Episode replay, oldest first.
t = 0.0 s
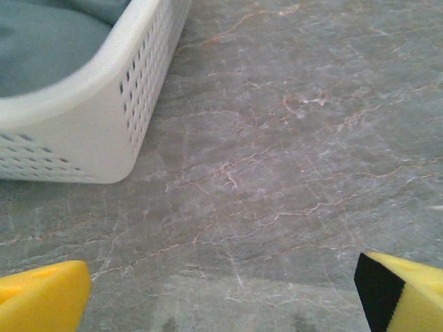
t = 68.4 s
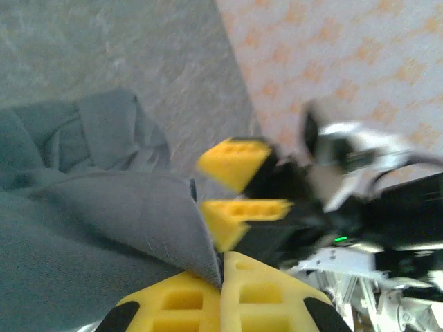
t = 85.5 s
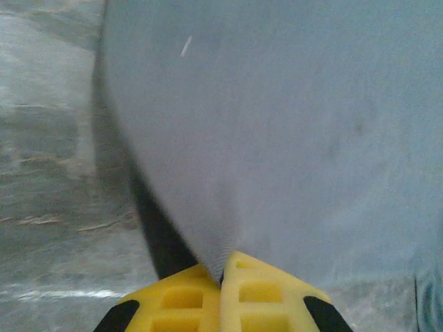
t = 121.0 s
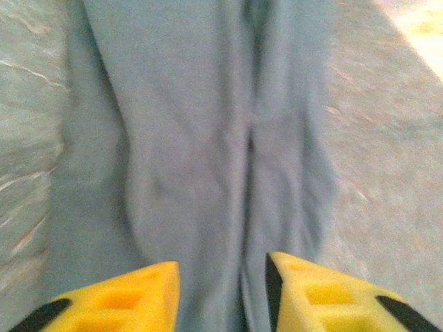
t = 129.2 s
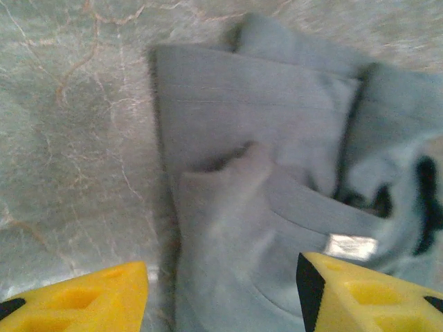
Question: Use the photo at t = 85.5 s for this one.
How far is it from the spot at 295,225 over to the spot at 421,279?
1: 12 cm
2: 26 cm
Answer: 2

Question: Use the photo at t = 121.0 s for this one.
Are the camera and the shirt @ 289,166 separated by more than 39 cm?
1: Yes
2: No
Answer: 2

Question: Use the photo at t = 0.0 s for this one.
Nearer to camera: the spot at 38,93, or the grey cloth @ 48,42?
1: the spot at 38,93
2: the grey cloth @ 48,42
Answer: 1

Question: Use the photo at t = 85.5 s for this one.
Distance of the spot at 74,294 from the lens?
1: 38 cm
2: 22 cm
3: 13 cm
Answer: 3

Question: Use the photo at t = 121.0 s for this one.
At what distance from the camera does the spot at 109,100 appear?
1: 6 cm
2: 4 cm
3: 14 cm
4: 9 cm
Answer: 3

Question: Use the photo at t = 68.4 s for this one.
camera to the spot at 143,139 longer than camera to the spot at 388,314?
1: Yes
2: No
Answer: 2

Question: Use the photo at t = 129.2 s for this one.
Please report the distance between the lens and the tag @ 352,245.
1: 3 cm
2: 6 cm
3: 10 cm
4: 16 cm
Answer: 4

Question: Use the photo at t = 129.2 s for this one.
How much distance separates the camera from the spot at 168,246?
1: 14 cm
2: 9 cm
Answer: 1

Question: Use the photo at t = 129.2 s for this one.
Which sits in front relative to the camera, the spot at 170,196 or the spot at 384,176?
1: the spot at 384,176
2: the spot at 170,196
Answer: 2

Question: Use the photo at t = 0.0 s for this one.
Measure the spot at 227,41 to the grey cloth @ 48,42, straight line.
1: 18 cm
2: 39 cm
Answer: 1

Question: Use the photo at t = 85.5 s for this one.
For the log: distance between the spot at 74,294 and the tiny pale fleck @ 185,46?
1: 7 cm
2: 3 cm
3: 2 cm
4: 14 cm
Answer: 4

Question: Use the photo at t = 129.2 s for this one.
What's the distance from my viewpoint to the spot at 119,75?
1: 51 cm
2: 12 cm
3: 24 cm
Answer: 2

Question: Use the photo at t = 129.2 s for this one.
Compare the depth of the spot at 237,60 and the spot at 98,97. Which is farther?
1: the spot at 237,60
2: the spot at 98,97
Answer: 1

